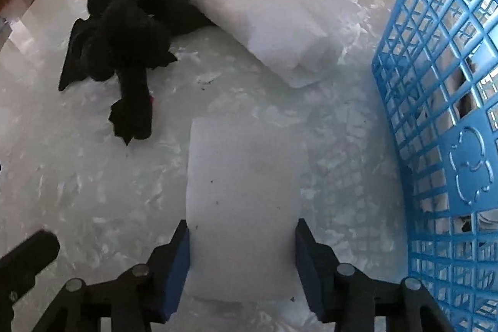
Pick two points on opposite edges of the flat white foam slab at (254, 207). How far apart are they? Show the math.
Physical size ≈ 5.6 cm
Edges: (186, 205), (301, 210)
Size in pixels = √((301 − 186)² + (210 − 205)²) = 115 px
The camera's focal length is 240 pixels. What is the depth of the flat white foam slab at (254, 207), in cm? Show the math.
Distance = focal length × physical size / size in pixels = 240 × 5.6 / 115 = 11.7 cm
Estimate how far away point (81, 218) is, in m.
0.113
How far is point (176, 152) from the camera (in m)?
0.123
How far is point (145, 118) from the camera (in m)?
0.127
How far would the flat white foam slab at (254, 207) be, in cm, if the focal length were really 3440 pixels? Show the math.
Distance = focal length × physical size / size in pixels = 3440 × 5.6 / 115 = 167.5 cm
